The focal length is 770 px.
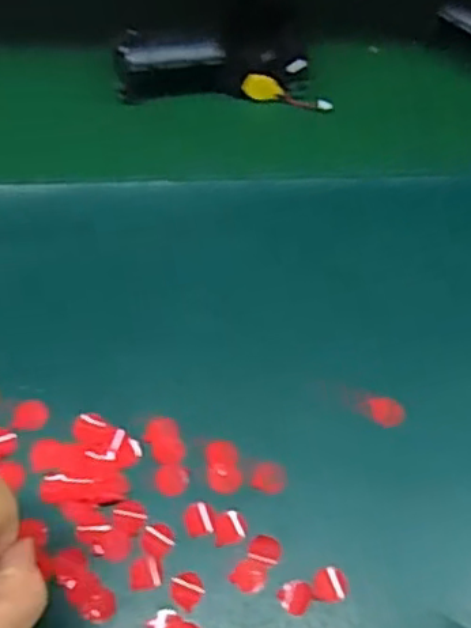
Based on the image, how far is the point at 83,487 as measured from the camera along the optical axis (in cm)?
38.5

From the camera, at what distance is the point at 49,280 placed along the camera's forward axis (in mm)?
449

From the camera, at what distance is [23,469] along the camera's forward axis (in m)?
0.390

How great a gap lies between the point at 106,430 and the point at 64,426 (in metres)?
0.022

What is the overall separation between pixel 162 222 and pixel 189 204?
0.021m

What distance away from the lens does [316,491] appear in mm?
384

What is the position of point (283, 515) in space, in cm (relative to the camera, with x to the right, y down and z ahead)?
(2.4, 10.0, 37.8)

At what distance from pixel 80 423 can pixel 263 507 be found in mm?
105

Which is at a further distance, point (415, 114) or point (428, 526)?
point (415, 114)

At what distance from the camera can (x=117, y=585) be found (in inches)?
14.35

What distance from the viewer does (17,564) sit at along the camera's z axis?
0.308m

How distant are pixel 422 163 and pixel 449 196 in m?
0.046

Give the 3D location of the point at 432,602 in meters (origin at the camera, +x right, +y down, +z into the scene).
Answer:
(0.094, 0.138, 0.360)

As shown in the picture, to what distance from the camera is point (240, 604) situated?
0.360 metres

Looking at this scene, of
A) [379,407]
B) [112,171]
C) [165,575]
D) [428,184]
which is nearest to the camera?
[165,575]

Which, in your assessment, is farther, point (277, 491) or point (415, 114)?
point (415, 114)

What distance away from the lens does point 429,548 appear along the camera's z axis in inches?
14.69

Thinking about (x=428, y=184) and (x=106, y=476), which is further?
(x=428, y=184)

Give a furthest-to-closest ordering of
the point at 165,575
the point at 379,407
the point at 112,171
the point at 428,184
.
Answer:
the point at 112,171 > the point at 428,184 > the point at 379,407 > the point at 165,575

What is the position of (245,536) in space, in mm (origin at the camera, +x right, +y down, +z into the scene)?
(5, 109, 374)

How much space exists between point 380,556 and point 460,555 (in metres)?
0.041

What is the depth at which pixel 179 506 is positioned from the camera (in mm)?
382
